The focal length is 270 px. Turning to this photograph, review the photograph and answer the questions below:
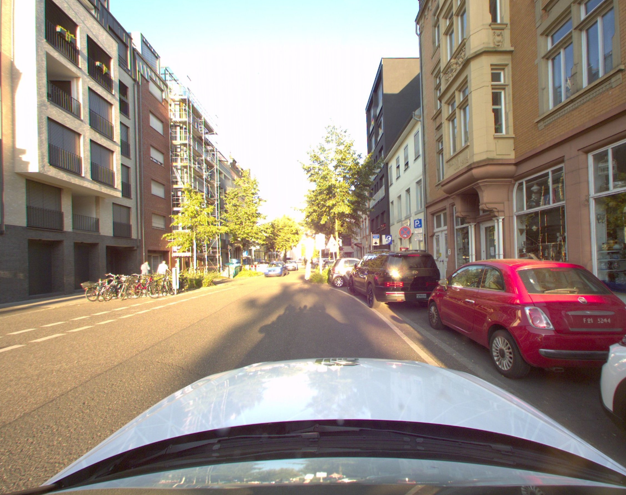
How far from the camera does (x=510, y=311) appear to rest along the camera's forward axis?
3.21 metres

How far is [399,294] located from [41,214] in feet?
57.7

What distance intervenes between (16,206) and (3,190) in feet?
2.73

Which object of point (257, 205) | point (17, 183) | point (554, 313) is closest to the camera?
point (554, 313)

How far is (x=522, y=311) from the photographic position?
309cm

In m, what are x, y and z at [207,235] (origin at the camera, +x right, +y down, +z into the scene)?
(-6.78, -0.75, 18.22)

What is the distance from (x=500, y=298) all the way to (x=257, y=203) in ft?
91.3

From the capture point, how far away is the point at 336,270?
1423 cm

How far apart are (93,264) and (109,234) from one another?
6.80ft

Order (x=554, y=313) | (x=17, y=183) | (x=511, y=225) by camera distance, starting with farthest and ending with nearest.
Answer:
(x=17, y=183) → (x=511, y=225) → (x=554, y=313)

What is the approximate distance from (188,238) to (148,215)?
23.8ft

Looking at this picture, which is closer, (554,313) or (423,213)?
(554,313)

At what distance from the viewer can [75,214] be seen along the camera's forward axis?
17789 mm

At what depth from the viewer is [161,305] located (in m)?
10.1

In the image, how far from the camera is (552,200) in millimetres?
7211

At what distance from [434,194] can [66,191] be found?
20077mm

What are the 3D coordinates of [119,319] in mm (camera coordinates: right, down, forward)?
(-5360, 2011, 7906)

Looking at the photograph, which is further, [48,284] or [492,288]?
[48,284]

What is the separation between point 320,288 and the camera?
13.2 meters

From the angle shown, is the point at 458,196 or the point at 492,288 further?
the point at 458,196

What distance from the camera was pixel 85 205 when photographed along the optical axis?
17.9 m

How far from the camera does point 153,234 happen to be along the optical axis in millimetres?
23185

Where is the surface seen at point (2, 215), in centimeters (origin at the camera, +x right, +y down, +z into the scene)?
(-1313, -133, 1262)
